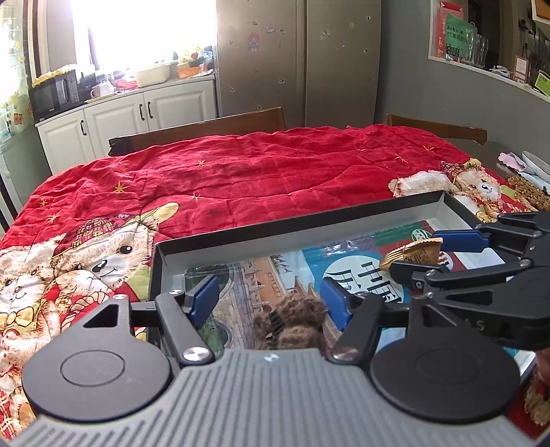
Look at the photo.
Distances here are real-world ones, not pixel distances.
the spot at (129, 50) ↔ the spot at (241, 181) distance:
200.7 centimetres
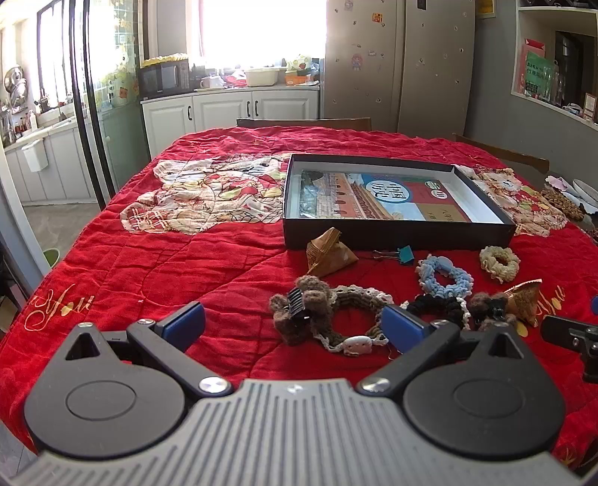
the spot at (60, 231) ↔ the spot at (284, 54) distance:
234.9 centimetres
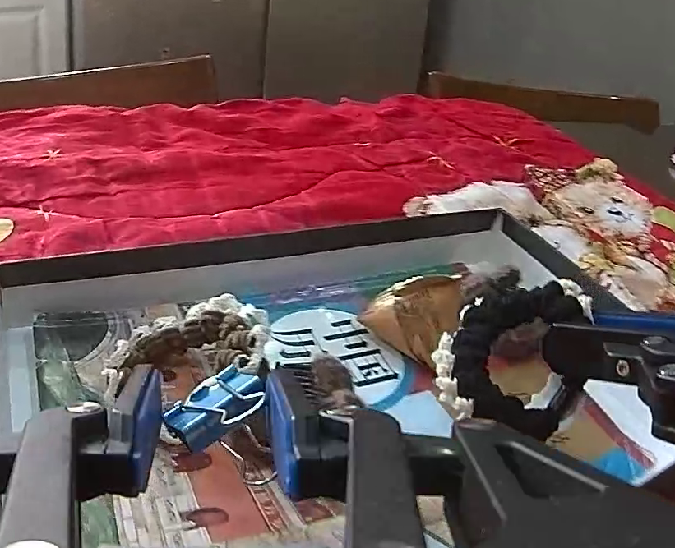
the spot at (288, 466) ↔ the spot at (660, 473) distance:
19.3 centimetres
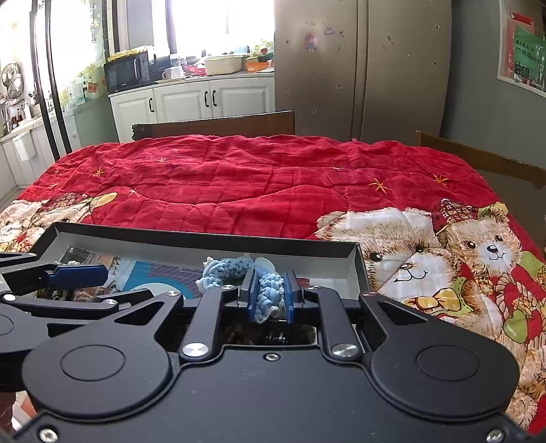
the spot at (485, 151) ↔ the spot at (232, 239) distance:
69.5 centimetres
